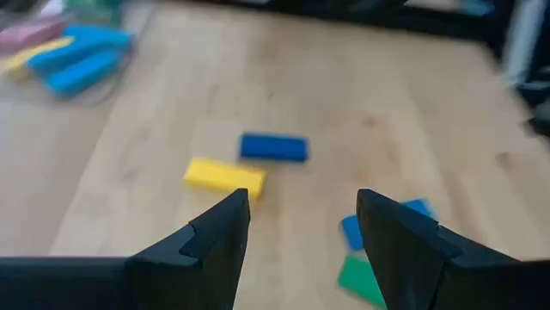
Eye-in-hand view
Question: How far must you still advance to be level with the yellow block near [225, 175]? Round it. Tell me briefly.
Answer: The yellow block near [225, 175]: 6 inches.

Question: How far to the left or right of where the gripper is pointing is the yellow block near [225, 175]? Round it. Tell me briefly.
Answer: Probably 2 inches to the left.

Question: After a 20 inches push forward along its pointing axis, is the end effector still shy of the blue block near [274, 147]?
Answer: No.

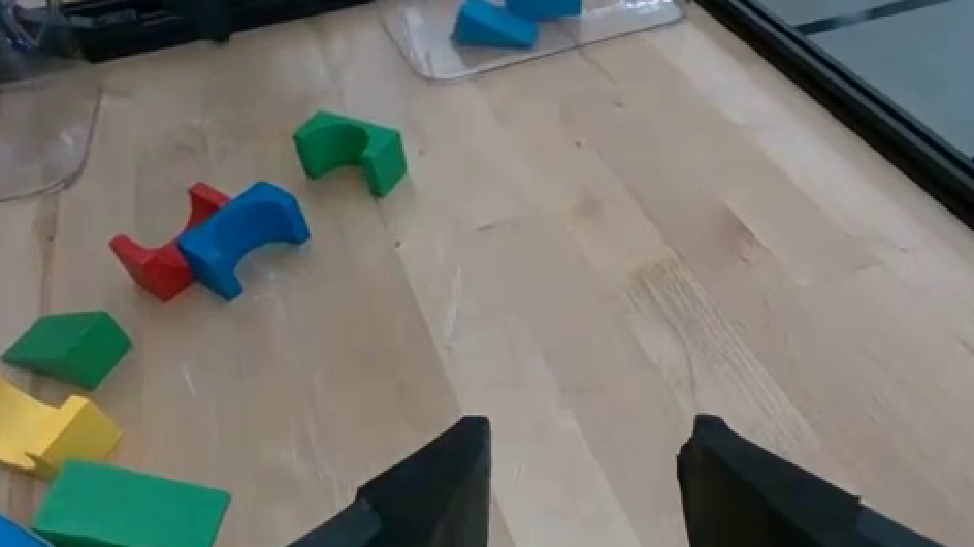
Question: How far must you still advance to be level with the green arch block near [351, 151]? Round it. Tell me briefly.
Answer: The green arch block near [351, 151]: 13 inches.

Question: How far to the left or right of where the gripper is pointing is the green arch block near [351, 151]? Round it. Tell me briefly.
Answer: Probably 5 inches to the left.

